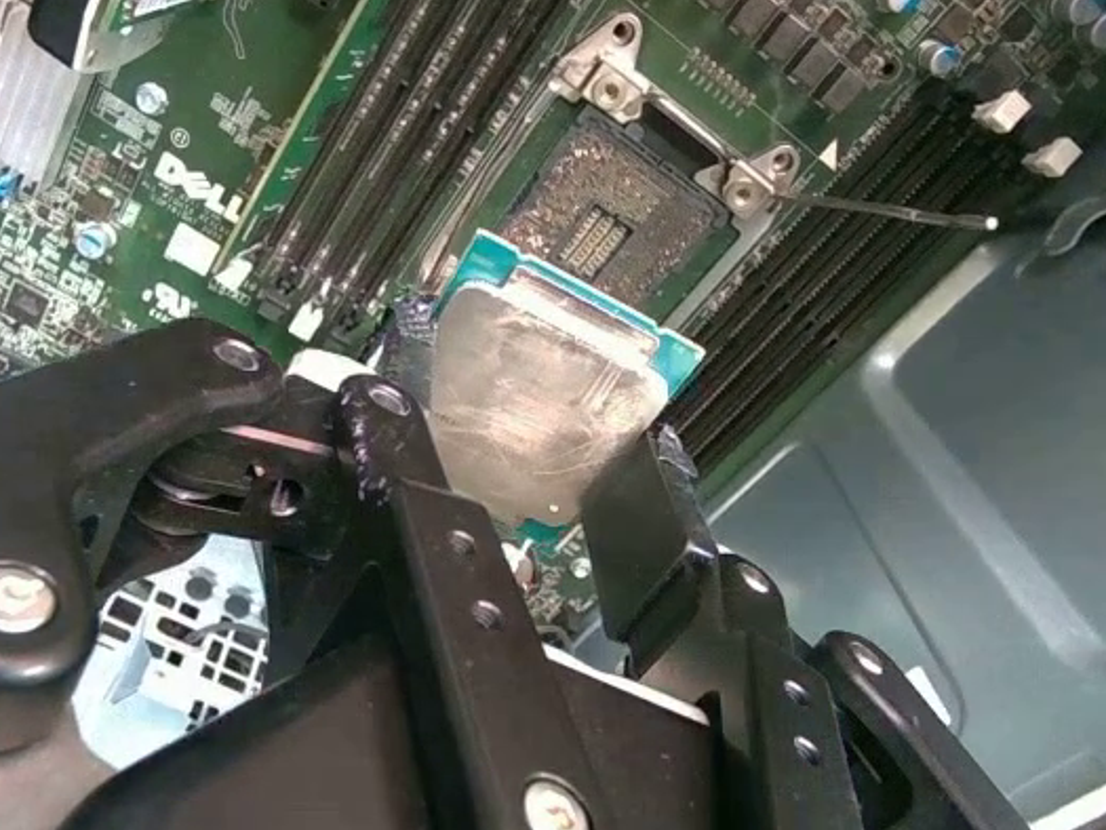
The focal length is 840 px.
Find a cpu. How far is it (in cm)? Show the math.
Location: (538, 390)
Endpoints: (435, 342), (624, 445)
Span in the image = sqrt((624 - 435)^2 + (445 - 342)^2) = 215 px
True span: about 3.9 cm
Distance = focal length * true span / span in the image = 840 * 3.9 / 215 = 15.2 cm
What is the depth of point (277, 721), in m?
0.066
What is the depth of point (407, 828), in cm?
6.3
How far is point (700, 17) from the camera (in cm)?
20.6
